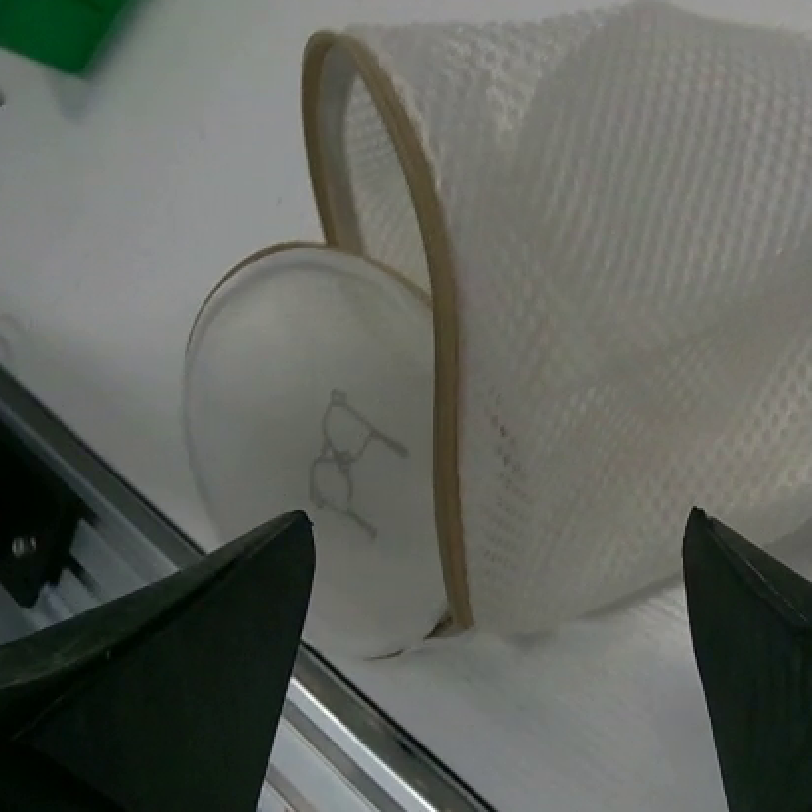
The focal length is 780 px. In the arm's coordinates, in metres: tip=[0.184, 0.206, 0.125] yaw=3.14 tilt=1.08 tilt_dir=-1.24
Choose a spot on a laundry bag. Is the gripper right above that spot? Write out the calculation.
Laundry bag: at (640, 270)
Going straight down, the gripper lands at: (656, 528)
Offset right in the picture ≈ 0.015 m, ignoring height (the point only appears left of the landing spot because of the viewpoint)
Offset up in the picture ≈ 0.059 m
Picture right, in the arm's axes = (cos(yaw), sin(yaw)) = (cos(3.14), sin(3.14)) = (-1.000, 0.002)
Picture up, in the arm's axes = (-sin(yaw), cos(yaw)) = (-0.002, -1.000)
Move = offset right * picture right + offset up * picture up = 0.015 * (-1.000, 0.002) + 0.059 * (-0.002, -1.000) = (-0.015, -0.059) m
New position = tip + move = (0.184, 0.206) + (-0.015, -0.059) = (0.169, 0.147) m
Distance to move = sqrt((-0.015)^2 + (-0.059)^2) = 0.061 m
Lined up (within 0.02 m)? 0.061 >= 0.02, so no
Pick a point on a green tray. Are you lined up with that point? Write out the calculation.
Green tray: at (50, 12)
Going straight down, the gripper lands at: (656, 528)
Offset right in the picture ≈ -0.344 m
Offset up in the picture ≈ 0.278 m
Picture right, in the arm's axes = (cos(yaw), sin(yaw)) = (cos(3.14), sin(3.14)) = (-1.000, 0.002)
Picture up, in the arm's axes = (-sin(yaw), cos(yaw)) = (-0.002, -1.000)
Move = offset right * picture right + offset up * picture up = -0.344 * (-1.000, 0.002) + 0.278 * (-0.002, -1.000) = (0.343, -0.279) m
New position = tip + move = (0.184, 0.206) + (0.343, -0.279) = (0.527, -0.073) m
Distance to move = sqrt(0.343^2 + (-0.279)^2) = 0.442 m
Lined up (within 0.02 m)? 0.442 >= 0.02, so no
